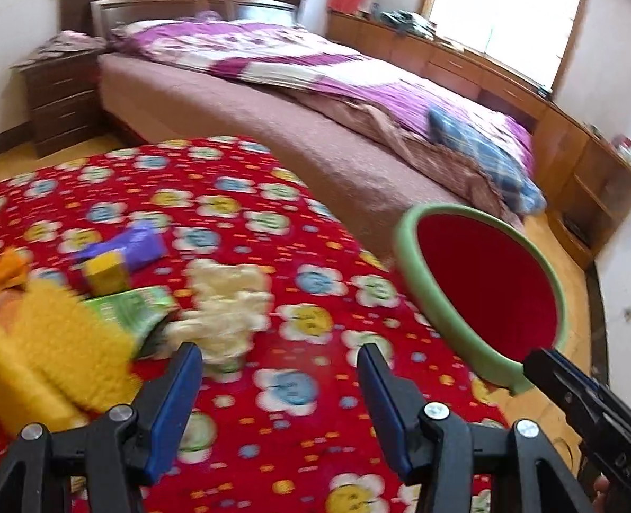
Point to the table, then give the depth in centimeters.
(233, 444), 16.7cm
